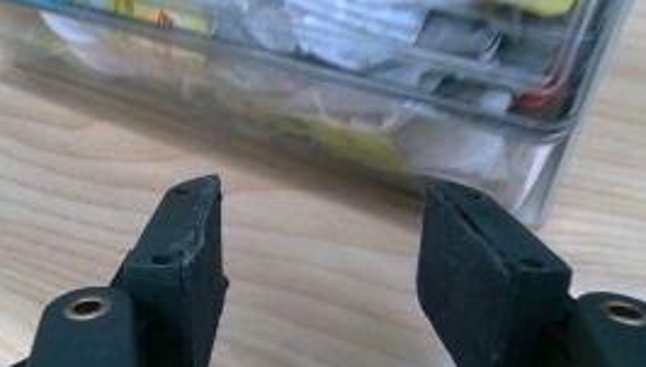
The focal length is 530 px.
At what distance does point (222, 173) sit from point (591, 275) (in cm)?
13.0

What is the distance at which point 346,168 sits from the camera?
198 millimetres

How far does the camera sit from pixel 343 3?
0.139 metres

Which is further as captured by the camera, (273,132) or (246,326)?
(273,132)

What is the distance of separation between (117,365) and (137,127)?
0.181 m

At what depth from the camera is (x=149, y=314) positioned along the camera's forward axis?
2.88 inches

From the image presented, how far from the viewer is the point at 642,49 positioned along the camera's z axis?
0.779 feet

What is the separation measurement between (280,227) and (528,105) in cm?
10.4

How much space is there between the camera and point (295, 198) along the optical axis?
0.193 metres

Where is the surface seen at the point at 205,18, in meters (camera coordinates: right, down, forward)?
(-0.031, -0.044, 0.139)

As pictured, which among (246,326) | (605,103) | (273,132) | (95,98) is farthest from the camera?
(95,98)

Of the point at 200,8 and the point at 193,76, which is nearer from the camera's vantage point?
the point at 200,8

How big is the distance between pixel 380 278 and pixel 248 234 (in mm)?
48

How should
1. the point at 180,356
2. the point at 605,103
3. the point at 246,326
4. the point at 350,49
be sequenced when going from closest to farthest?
the point at 180,356, the point at 350,49, the point at 246,326, the point at 605,103

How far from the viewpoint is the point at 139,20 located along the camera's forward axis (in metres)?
0.139

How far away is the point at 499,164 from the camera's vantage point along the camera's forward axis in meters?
0.148

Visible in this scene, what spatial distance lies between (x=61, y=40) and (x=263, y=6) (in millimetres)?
90

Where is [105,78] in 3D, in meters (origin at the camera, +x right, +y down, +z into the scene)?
(-0.099, -0.047, 0.233)

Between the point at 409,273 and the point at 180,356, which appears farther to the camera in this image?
the point at 409,273

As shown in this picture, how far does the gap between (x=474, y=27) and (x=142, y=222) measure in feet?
0.418

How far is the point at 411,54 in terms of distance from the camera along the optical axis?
13.9 cm

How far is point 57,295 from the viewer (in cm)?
17.0

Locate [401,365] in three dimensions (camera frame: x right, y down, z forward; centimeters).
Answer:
(2.2, 5.2, 15.1)
